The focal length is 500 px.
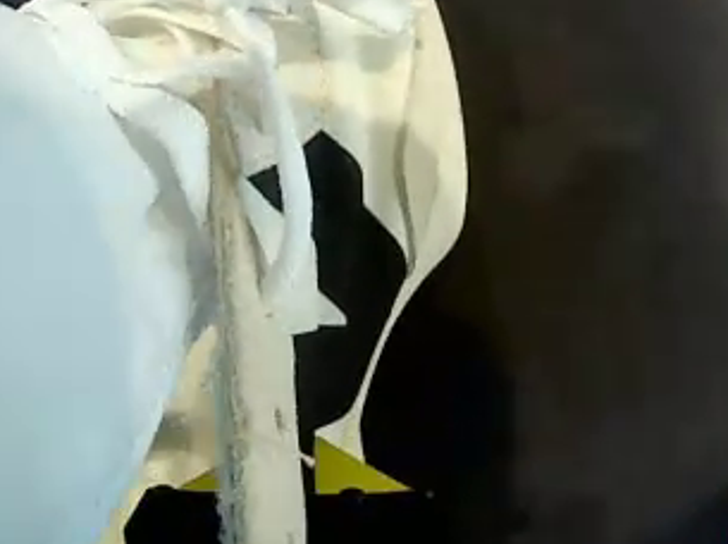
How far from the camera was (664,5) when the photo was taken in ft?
0.627

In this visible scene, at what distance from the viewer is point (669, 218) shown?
0.662ft

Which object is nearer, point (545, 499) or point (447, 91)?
point (447, 91)

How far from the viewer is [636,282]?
0.204 meters

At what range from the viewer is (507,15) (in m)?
0.187

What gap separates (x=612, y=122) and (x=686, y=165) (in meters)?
0.047

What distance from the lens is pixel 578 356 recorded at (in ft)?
0.673

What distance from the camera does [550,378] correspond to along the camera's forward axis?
205 mm

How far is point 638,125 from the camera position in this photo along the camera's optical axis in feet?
0.643

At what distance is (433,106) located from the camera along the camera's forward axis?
0.175 metres

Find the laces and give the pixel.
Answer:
(242, 3)

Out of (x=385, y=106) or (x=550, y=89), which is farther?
(x=550, y=89)

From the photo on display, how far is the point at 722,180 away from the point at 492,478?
0.182m

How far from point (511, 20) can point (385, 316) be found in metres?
0.134

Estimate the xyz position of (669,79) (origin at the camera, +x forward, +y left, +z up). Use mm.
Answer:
(195, -149, 88)

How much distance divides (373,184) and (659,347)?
6.17 inches

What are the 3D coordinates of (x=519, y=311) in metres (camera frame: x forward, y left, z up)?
(0.201, -0.064, -0.016)
